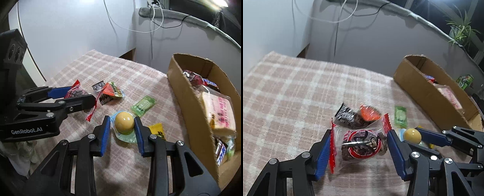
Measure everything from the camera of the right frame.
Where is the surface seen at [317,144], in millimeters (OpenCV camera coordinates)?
(-36, 36, 82)

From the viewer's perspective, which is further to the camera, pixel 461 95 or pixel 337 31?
pixel 337 31

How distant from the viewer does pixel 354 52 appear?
61.8 cm

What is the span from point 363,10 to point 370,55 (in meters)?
0.26

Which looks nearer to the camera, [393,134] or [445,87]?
[393,134]

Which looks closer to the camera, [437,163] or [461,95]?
[437,163]

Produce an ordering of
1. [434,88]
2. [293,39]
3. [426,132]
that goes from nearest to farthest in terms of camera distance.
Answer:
[426,132]
[434,88]
[293,39]

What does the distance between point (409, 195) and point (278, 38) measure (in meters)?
0.41

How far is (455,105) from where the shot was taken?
0.726 feet

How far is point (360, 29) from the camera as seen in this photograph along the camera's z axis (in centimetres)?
52.8

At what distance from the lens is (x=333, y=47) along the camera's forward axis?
1.942 ft

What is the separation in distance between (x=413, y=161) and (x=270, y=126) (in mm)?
162

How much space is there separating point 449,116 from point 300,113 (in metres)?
0.25

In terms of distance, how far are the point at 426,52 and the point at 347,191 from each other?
0.75 meters

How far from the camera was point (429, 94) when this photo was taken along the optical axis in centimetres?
20.2

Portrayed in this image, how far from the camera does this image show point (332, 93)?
0.18 meters

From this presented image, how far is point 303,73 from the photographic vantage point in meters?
0.20

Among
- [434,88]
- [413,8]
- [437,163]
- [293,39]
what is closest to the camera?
[437,163]

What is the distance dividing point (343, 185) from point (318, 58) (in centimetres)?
67.1

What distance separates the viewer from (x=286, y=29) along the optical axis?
10.73 inches

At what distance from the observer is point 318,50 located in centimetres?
59.5

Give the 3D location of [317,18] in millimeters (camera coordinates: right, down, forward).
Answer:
(-231, -407, 464)

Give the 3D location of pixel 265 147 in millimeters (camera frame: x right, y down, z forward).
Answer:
(-117, 57, 94)
